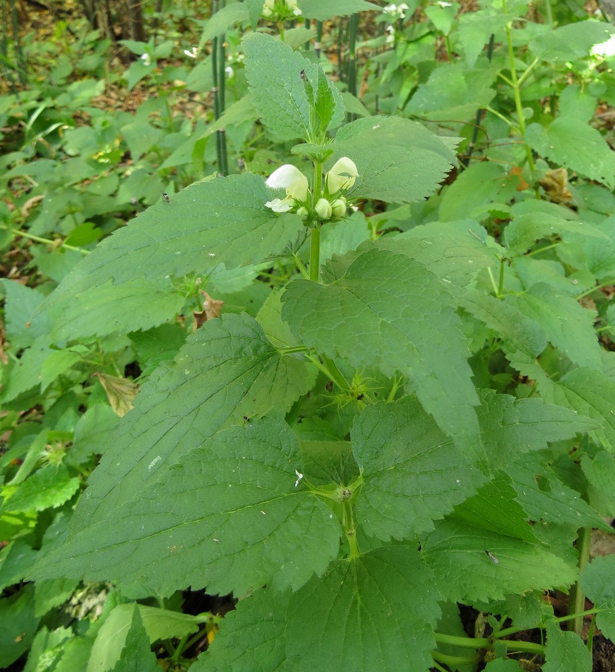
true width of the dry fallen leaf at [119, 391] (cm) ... 1.6
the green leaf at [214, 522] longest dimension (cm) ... 8.0
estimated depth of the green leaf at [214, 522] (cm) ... 18.0
